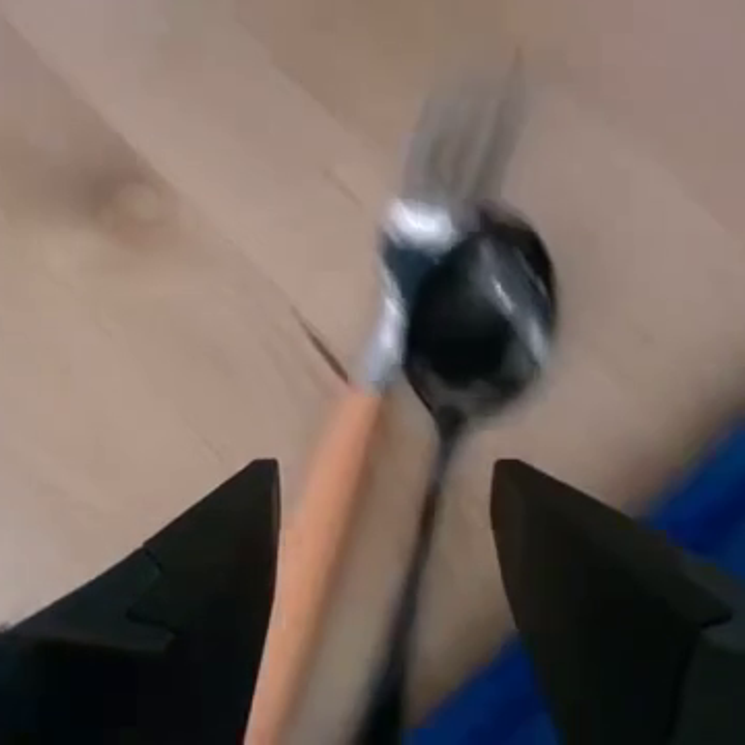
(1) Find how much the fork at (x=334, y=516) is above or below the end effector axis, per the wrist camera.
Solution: Down: 4.9 centimeters.
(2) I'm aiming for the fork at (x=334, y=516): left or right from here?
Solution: Left.
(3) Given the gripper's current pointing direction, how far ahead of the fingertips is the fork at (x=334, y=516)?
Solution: 6.7 centimeters.
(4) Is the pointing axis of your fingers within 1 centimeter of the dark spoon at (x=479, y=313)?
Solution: No.
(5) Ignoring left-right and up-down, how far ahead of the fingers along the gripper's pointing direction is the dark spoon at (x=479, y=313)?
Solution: 7.2 centimeters.
